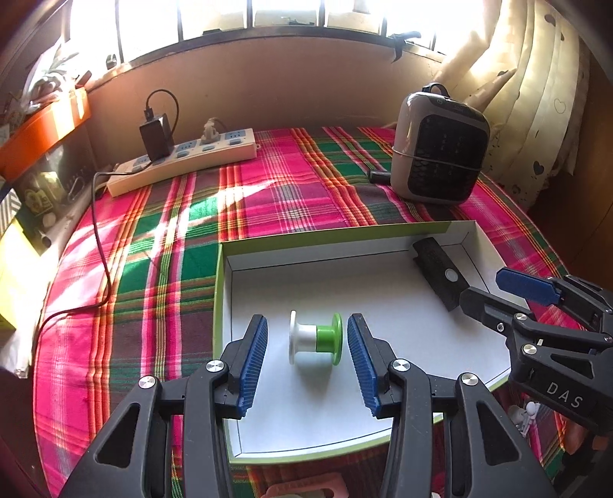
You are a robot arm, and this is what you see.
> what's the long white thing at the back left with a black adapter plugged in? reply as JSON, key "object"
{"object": "power strip"}
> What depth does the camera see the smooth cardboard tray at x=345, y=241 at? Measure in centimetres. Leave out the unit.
18.6
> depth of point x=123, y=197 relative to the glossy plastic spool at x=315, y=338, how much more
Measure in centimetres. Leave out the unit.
14.4
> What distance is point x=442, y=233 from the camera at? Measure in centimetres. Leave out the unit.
19.9
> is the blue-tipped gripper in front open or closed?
The gripper is open.
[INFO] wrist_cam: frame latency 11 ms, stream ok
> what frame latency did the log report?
The log reported a frame latency of 11 ms.
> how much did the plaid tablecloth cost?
Can't tell from a photo.
